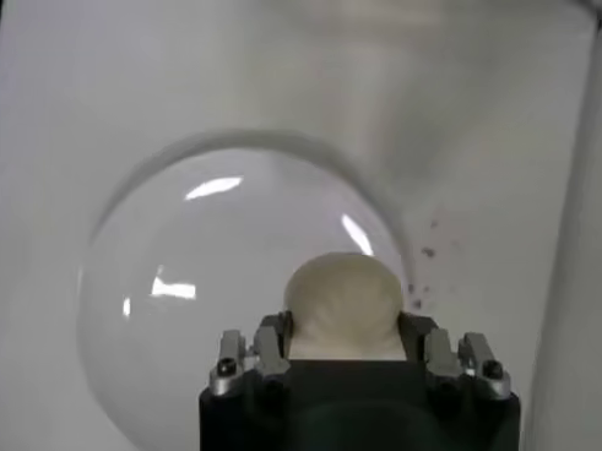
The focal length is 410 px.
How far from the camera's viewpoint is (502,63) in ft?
1.240

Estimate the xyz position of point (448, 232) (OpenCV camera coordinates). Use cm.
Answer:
(14.1, 0.6, 38.1)

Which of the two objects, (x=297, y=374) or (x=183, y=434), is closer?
(x=297, y=374)

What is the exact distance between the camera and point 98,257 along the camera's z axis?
1.156 feet

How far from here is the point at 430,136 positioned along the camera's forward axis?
0.377 m

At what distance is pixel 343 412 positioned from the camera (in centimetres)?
13.3

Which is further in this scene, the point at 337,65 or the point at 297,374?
the point at 337,65

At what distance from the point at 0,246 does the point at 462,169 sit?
0.413 m

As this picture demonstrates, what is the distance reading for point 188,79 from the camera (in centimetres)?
36.0

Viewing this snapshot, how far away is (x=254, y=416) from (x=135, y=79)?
318 millimetres

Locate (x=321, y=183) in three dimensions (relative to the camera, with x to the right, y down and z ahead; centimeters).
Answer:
(1.9, -3.8, 36.5)

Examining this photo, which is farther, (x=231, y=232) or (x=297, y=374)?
(x=231, y=232)

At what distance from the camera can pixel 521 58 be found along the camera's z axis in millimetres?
379

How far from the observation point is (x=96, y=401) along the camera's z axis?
0.362 m

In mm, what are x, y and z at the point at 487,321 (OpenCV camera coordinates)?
(184, 95, 388)

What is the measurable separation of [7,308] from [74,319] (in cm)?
5.4

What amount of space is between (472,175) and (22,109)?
1.313 feet

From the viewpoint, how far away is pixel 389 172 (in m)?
0.371

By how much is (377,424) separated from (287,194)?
0.839 feet

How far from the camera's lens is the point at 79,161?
0.357 metres

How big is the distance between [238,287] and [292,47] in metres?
0.220
